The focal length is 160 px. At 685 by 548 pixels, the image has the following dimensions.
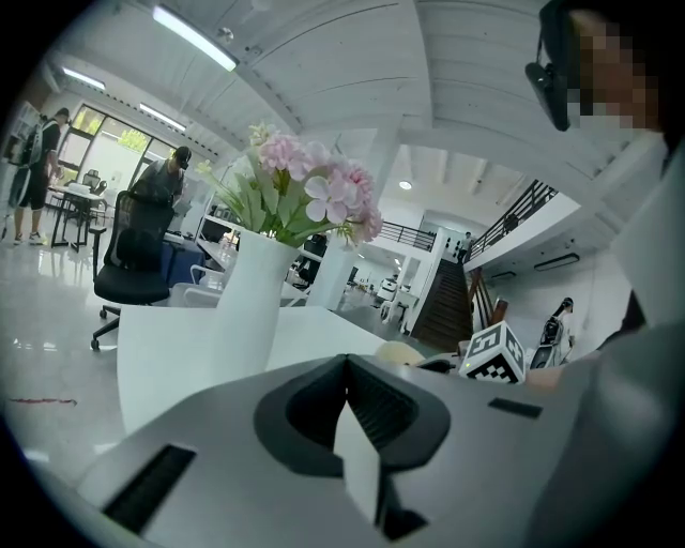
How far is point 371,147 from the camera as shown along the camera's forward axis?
4.553 feet

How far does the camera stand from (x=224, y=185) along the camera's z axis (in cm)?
15.1

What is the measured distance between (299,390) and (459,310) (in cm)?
399.7

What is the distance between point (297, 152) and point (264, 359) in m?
0.249

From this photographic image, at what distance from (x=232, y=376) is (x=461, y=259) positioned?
238.82 inches

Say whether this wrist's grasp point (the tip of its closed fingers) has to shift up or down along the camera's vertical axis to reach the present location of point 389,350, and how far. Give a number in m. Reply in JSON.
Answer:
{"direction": "down", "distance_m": 0.131}

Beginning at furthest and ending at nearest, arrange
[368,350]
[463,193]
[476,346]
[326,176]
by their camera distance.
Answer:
1. [463,193]
2. [368,350]
3. [476,346]
4. [326,176]

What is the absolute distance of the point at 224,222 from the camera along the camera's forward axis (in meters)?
1.537

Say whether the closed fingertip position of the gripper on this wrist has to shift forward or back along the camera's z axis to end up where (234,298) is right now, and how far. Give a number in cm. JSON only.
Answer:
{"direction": "forward", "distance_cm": 5.5}

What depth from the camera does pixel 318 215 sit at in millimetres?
128

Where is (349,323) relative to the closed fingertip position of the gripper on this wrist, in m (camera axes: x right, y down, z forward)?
(0.027, 0.188, 0.657)

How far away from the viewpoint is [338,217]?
13.4 cm

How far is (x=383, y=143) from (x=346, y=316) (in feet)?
5.680

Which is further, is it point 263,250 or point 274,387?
point 263,250

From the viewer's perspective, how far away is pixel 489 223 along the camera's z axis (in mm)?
3693

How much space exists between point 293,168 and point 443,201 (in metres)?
5.683

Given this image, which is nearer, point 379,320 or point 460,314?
point 379,320

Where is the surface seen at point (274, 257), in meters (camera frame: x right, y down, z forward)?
(-0.074, -0.019, 0.168)

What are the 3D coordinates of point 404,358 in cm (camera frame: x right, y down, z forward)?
(15.7, 21.3, 37.0)

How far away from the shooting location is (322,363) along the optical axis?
0.295ft

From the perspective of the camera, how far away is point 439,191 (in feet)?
13.944

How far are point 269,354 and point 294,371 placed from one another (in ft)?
0.549

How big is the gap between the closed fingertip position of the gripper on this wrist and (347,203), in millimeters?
115

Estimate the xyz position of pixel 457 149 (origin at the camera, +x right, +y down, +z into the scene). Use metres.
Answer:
(1.167, -1.270, 1.180)

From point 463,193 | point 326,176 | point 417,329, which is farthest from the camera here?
point 463,193

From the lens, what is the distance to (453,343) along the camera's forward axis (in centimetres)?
271.4

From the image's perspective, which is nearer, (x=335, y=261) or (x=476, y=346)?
(x=476, y=346)
